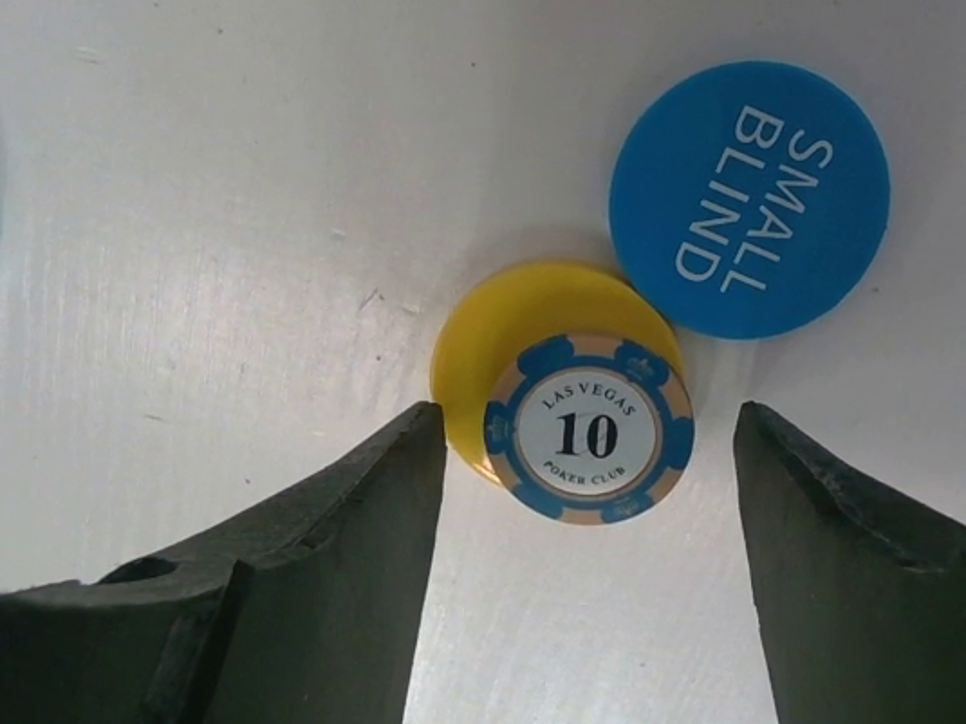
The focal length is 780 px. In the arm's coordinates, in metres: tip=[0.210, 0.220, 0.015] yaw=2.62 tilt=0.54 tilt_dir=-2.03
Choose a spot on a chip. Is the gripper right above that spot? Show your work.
Chip: at (589, 408)
Going straight down, the gripper lands at: (590, 415)
Offset right in the image ~ 0.001 m
Offset up in the image ~ 0.005 m
Image right, in the arm's axes = (cos(yaw), sin(yaw)) = (cos(2.62), sin(2.62)) = (-0.867, 0.498)
Image up, in the arm's axes = (-sin(yaw), cos(yaw)) = (-0.498, -0.867)
Move = offset right * image right + offset up * image up = 0.001 * (-0.867, 0.498) + 0.005 * (-0.498, -0.867) = (-0.003, -0.004) m
Target = tip + move = (0.210, 0.220) + (-0.003, -0.004) = (0.207, 0.216) m
Length of the move = sqrt((-0.003)**2 + (-0.004)**2) = 0.005 m
Lined up (within 0.02 m)? 0.005 < 0.02, so yes
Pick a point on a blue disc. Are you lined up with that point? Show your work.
Blue disc: at (748, 201)
Going straight down, the gripper lands at: (590, 415)
Offset right in the image ~ 0.029 m
Offset up in the image ~ 0.041 m
Image right, in the arm's axes = (cos(yaw), sin(yaw)) = (cos(2.62), sin(2.62)) = (-0.867, 0.498)
Image up, in the arm's axes = (-sin(yaw), cos(yaw)) = (-0.498, -0.867)
Move = offset right * image right + offset up * image up = 0.029 * (-0.867, 0.498) + 0.041 * (-0.498, -0.867) = (-0.046, -0.021) m
Target = tip + move = (0.210, 0.220) + (-0.046, -0.021) = (0.164, 0.199) m
Length of the move = sqrt((-0.046)**2 + (-0.021)**2) = 0.051 m
Lined up (within 0.02 m)? 0.051 >= 0.02, so no
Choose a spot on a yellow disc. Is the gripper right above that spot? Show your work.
Yellow disc: at (551, 298)
Going straight down, the gripper lands at: (590, 415)
Offset right in the image ~ -0.007 m
Offset up in the image ~ 0.022 m
Image right, in the arm's axes = (cos(yaw), sin(yaw)) = (cos(2.62), sin(2.62)) = (-0.867, 0.498)
Image up, in the arm's axes = (-sin(yaw), cos(yaw)) = (-0.498, -0.867)
Move = offset right * image right + offset up * image up = -0.007 * (-0.867, 0.498) + 0.022 * (-0.498, -0.867) = (-0.005, -0.023) m
Target = tip + move = (0.210, 0.220) + (-0.005, -0.023) = (0.205, 0.197) m
Length of the move = sqrt((-0.005)**2 + (-0.023)**2) = 0.024 m
Lined up (within 0.02 m)? 0.024 >= 0.02, so no
